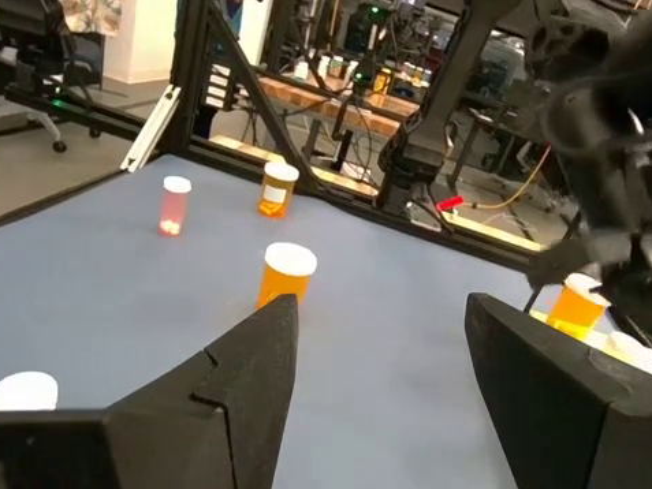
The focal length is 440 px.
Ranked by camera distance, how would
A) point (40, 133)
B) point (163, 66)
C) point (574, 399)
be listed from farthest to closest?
point (163, 66), point (40, 133), point (574, 399)

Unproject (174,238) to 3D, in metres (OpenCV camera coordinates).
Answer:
(-0.163, -0.007, 0.492)

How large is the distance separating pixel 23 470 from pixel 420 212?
69.8cm

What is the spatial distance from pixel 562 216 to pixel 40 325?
13.556ft

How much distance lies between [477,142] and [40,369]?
4.06 meters

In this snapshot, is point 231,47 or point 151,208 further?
point 231,47

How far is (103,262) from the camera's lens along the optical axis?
0.42 metres

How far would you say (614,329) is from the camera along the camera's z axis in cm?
59.8

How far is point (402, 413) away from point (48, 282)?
30.6cm

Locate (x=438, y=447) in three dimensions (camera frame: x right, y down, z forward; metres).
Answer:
(0.085, 0.153, 0.332)

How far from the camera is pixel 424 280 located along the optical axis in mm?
570

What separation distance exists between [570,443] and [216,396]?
53 mm

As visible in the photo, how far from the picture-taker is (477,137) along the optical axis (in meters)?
3.90

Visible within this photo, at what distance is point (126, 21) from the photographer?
3523mm

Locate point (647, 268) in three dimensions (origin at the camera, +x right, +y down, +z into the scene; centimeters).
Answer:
(19.2, 1.4, 25.3)

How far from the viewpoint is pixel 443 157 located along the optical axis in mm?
649

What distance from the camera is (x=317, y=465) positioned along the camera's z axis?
0.955 feet

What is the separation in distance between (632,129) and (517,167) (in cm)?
389.6

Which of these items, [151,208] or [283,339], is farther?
[151,208]

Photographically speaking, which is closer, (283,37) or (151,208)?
(151,208)

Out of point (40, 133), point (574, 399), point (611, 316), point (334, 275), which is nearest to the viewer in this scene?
point (574, 399)

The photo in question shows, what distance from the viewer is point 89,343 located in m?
0.33

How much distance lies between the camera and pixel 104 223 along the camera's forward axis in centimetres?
48.0
